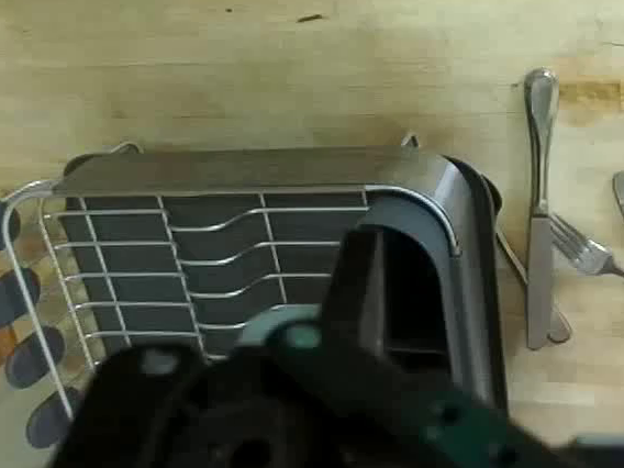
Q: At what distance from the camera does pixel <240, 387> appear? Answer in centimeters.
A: around 11.7 centimeters
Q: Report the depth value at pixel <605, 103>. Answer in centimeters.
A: around 57.1 centimeters
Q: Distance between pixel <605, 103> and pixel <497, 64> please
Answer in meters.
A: around 0.087 meters
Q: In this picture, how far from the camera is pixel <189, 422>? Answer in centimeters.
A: around 10.6 centimeters
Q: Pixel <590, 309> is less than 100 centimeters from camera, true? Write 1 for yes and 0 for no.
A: 1
